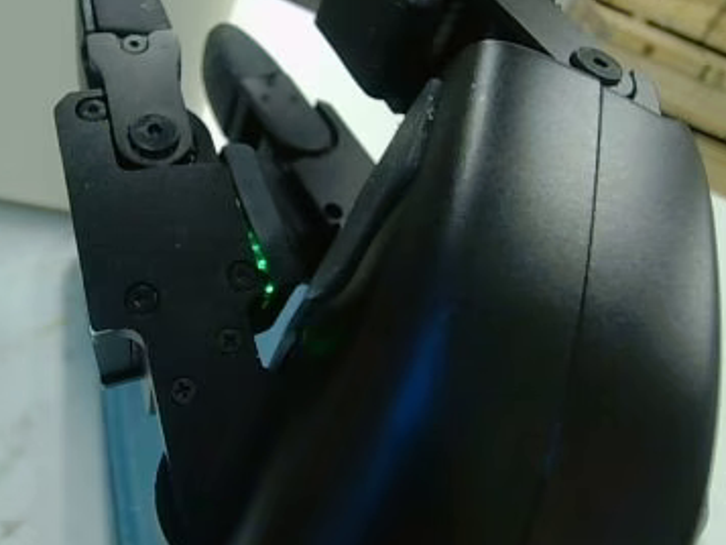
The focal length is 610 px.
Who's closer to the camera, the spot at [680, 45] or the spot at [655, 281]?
the spot at [655, 281]

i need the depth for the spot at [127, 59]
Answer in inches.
3.3 inches

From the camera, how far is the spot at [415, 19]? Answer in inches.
3.1 inches

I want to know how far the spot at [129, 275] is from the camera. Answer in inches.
2.9 inches

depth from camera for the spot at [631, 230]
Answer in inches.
2.6 inches

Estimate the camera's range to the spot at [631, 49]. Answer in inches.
113.7 inches

